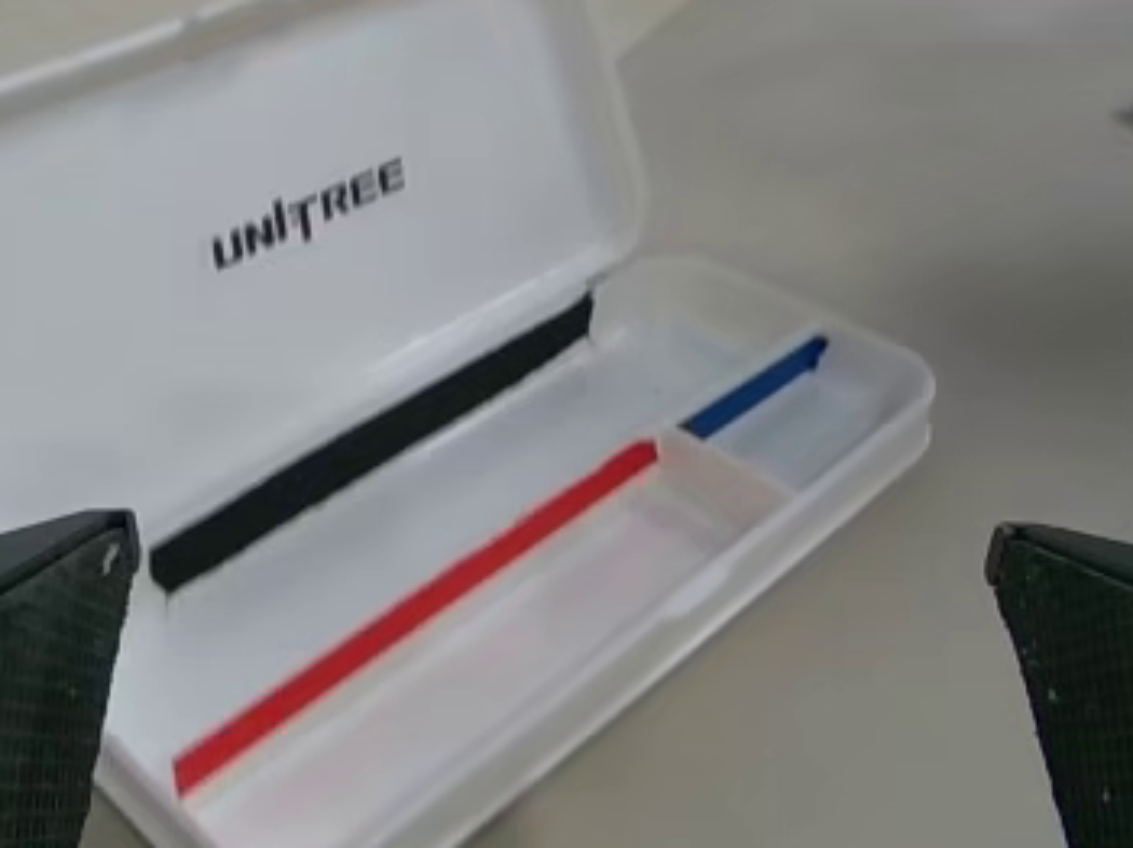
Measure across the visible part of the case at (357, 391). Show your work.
Physical size ~ 15.2 cm
Opposite edges: (76, 56), (619, 703)
Apparent size = sqrt((619 - 76)**2 + (703 - 56)**2) = 845 px
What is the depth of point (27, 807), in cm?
7.9
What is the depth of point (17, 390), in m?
0.232
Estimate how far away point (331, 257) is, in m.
0.271
